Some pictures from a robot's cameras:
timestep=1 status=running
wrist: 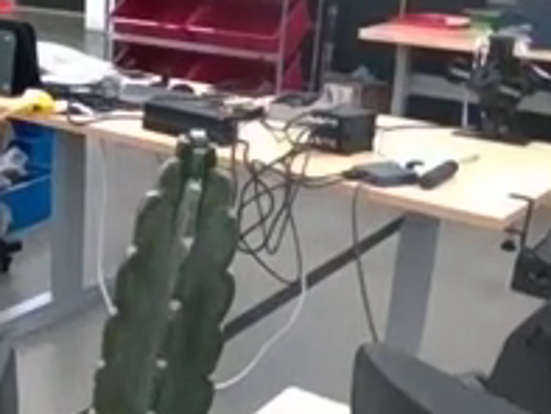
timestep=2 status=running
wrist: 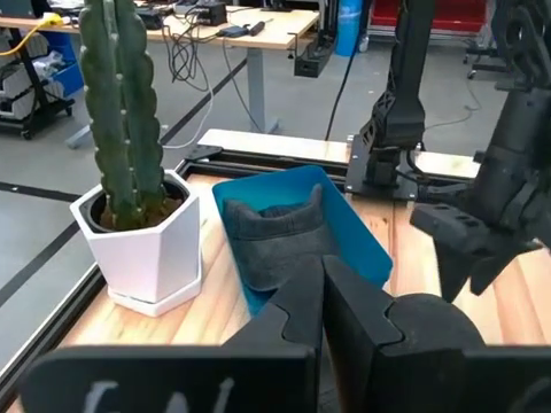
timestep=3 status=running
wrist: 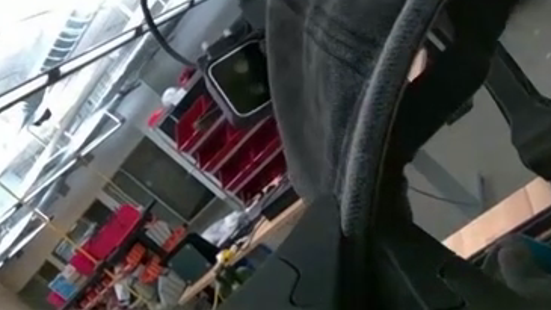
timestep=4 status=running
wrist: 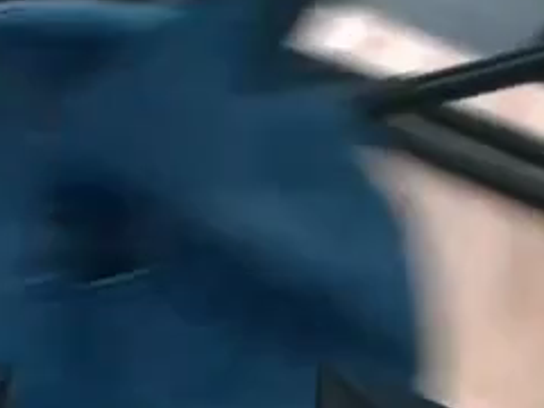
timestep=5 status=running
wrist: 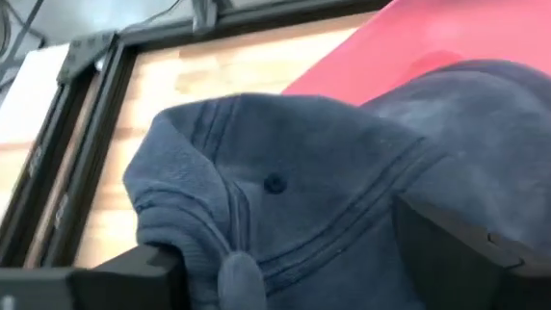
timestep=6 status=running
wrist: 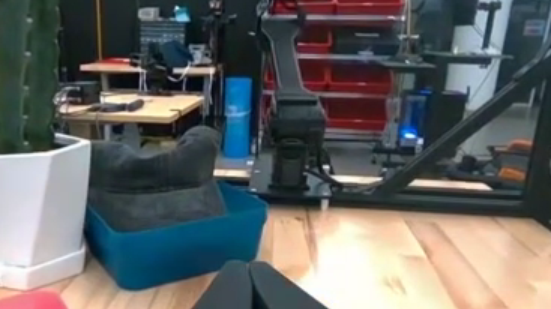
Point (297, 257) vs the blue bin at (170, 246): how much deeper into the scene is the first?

about 0.3 ft

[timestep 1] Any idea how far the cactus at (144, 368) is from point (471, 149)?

about 7.0 ft

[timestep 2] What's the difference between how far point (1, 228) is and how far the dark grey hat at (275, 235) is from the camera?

about 5.1 ft

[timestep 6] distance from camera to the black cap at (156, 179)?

about 1.8 ft

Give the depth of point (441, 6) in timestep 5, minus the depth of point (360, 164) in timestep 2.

-1.6 ft

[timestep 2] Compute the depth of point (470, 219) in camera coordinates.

about 1.0 ft

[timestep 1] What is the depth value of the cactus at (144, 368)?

about 1.5 ft

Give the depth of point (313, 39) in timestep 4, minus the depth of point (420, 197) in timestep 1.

-4.3 ft

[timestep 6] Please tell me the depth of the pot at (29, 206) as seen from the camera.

about 1.5 ft

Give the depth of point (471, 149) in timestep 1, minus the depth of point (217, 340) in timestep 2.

6.7 ft

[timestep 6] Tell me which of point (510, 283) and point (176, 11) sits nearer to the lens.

point (510, 283)

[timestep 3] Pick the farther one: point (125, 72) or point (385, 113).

point (125, 72)

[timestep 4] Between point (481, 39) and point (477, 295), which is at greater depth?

point (481, 39)

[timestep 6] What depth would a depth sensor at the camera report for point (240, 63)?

about 16.8 ft

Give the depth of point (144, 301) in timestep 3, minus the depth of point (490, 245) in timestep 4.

8.1 ft

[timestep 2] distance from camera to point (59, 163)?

about 8.4 ft

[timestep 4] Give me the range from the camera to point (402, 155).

about 2.2 ft

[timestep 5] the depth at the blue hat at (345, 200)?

about 0.4 ft

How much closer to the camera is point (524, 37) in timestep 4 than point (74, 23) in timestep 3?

6.5 ft

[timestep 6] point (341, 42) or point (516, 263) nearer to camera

point (516, 263)

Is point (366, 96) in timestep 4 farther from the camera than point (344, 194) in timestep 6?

no

